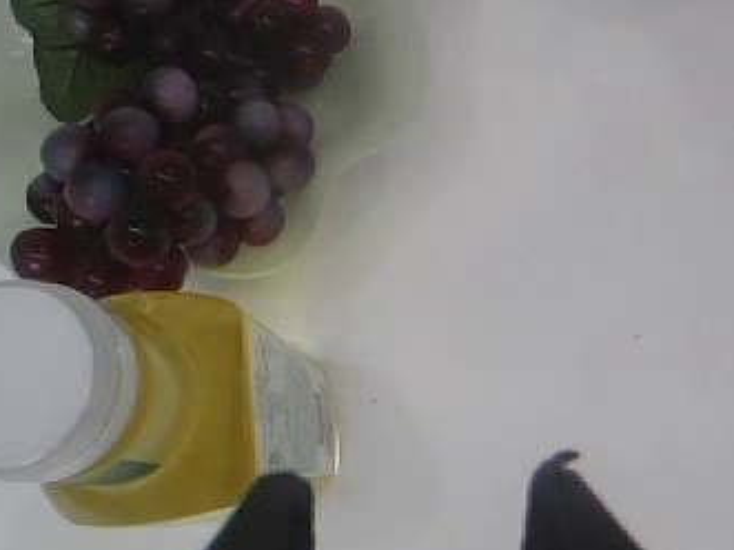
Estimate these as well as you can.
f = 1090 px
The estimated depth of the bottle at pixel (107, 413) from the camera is 9 inches.
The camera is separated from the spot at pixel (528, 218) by 16 inches.
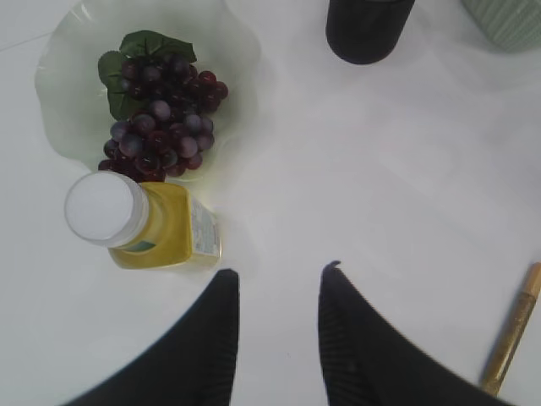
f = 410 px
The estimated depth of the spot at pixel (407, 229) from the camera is 16 inches.
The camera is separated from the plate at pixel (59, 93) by 16 inches.
